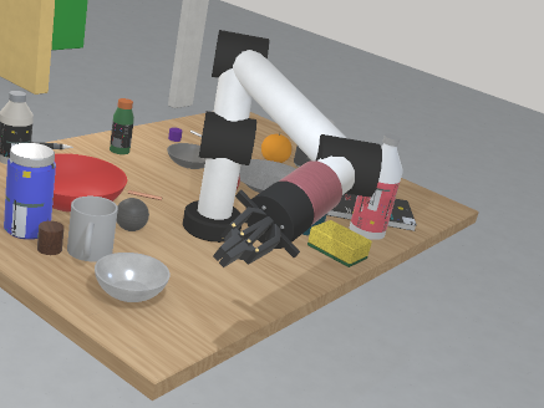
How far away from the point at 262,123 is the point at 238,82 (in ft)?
2.241

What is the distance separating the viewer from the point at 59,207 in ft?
4.296

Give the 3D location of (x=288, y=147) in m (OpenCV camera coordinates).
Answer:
(0.035, -0.124, 1.726)

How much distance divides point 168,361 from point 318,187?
0.984 feet

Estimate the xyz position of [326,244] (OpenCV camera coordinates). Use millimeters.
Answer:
(96, 71, 1383)

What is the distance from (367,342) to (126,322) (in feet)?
4.570

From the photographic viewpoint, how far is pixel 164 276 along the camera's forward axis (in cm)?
116.2

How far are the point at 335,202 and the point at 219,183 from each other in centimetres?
31.6

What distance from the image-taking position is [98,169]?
4.744 ft

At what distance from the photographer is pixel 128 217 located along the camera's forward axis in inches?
51.09

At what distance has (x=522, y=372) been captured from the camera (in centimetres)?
238.0

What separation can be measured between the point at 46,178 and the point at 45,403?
847 millimetres

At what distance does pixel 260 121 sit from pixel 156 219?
2.238 feet

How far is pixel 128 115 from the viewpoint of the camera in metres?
1.601

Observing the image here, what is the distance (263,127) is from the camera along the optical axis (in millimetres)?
1964

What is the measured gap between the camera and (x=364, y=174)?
1.109 m

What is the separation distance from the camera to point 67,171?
1440mm

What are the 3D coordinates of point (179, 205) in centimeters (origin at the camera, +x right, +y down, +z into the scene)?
(-17.1, 0.3, 146.0)
